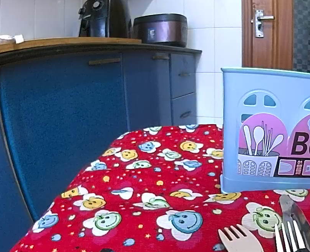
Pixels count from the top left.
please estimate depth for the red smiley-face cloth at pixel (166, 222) The red smiley-face cloth at pixel (166, 222) has a depth from the camera of 192 mm.
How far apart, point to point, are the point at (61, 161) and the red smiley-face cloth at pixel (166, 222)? Measured in 3D, the distance from the point at (61, 161) to the red smiley-face cloth at pixel (166, 222) is 486 mm.
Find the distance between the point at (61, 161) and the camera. The point at (61, 161) sits 602 mm from the camera.
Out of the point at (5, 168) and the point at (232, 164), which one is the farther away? Between the point at (5, 168) and the point at (232, 164), the greater distance from the camera belongs to the point at (5, 168).
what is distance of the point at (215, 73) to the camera The estimated depth of the point at (215, 73) from the camera is 1459 mm.
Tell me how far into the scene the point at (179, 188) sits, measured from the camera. Along the camera's viewing axis, the point at (179, 188) is 279 mm out.
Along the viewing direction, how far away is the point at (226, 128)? The point at (226, 128) appears at a camera distance of 237 mm.
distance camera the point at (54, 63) In this image, the depth of the point at (54, 63) is roughly 557 mm.
